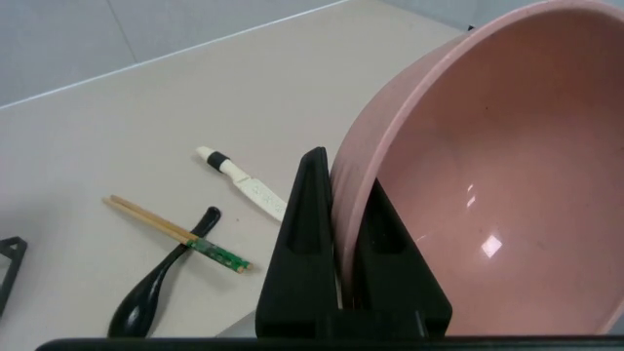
[request] Depth comparison between the surface at <171, 122> and the surface at <123, 193>: which is farther?
[reply] The surface at <171, 122>.
[request] In this picture, how far from the camera is the surface at <116, 295>?
[reply] 31.9 cm.
[request] In three-dimensional space, how far apart are the surface at <412, 181> and the surface at <171, 122>?
[reply] 46.9 cm.
